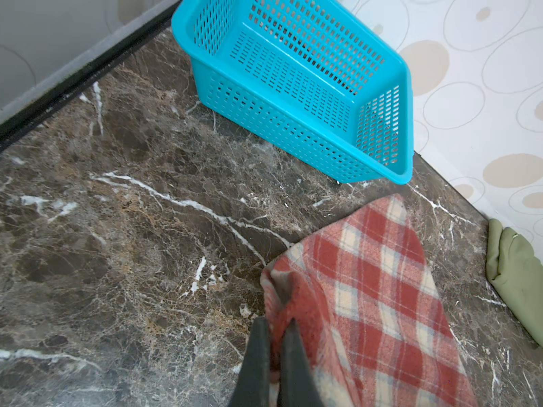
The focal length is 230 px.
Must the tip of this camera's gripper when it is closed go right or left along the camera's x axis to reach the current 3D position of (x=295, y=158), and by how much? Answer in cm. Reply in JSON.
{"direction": "right", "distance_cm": 4.1}

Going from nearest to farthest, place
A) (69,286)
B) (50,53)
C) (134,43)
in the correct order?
(69,286) < (50,53) < (134,43)

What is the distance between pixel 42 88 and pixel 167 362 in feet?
1.163

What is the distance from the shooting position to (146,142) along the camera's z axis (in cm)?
28.9

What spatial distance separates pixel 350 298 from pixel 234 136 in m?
0.287

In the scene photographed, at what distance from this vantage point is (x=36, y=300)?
209mm

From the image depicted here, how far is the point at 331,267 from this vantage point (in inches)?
13.48

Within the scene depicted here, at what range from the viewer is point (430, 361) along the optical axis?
36.7cm

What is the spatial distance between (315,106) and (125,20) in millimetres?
338

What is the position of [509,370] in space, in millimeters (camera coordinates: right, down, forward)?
(493, 324, 468)

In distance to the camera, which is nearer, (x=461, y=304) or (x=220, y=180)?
(x=220, y=180)

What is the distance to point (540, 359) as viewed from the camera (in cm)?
52.7

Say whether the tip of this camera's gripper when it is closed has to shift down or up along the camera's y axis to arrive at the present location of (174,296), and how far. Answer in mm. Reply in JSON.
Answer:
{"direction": "down", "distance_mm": 47}

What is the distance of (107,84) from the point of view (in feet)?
0.946

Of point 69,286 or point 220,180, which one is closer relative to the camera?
point 69,286

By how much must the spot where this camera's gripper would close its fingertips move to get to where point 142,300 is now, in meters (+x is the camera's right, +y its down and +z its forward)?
(-0.136, 0.045, 0.149)

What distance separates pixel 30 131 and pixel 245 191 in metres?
0.242

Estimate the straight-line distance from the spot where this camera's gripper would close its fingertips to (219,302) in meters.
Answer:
0.199

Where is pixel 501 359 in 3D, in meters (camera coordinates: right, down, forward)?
(0.476, 0.301, 0.468)

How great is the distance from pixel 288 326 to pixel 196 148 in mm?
279

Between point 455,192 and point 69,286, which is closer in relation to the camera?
point 69,286

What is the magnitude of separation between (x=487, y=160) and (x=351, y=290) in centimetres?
48.8

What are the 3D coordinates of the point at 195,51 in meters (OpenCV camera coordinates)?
(-0.077, -0.143, 0.229)

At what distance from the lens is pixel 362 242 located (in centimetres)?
38.6

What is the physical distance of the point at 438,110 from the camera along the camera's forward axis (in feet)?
1.648

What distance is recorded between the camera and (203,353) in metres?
0.252

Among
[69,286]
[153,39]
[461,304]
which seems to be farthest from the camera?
[461,304]
